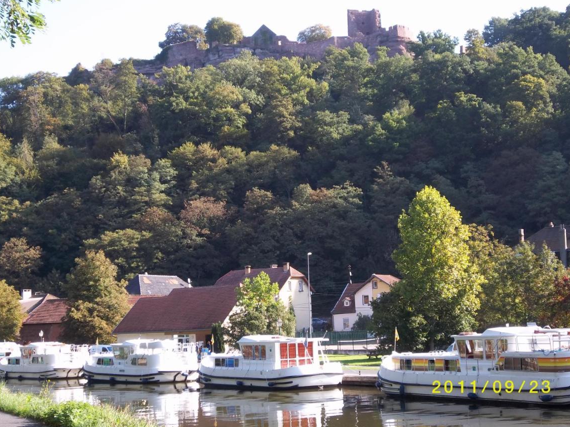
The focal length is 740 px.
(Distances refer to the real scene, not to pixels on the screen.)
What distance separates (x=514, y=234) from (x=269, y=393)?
48558mm

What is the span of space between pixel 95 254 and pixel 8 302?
9.75 metres

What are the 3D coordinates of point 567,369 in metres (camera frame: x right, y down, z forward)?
(10.31, 5.72, 27.22)

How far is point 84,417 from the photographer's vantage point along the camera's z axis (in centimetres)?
1669

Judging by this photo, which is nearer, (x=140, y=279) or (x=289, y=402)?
(x=289, y=402)

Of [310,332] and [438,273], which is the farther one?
[310,332]

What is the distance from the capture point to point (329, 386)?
35672mm

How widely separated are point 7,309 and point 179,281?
62.0ft

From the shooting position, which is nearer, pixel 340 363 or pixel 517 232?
pixel 340 363

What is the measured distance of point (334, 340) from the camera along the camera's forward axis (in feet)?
191

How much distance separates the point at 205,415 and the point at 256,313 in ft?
62.6

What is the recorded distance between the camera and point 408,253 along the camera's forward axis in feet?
128

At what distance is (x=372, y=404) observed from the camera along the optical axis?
1190 inches

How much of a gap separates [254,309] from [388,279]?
2693 centimetres

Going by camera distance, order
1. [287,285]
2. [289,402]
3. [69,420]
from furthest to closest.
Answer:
[287,285] → [289,402] → [69,420]

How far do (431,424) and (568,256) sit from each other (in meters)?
50.5

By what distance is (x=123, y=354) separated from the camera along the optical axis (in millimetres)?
45678

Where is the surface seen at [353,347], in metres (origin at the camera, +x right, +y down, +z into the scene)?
(4.92, 9.65, 53.56)

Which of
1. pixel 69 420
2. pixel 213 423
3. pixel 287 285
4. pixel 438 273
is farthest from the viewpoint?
pixel 287 285

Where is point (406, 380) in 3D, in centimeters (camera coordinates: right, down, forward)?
(517, 714, 3170)

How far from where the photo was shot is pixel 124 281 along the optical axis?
63128mm

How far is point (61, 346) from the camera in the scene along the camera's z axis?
5059 cm

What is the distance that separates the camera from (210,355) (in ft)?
135
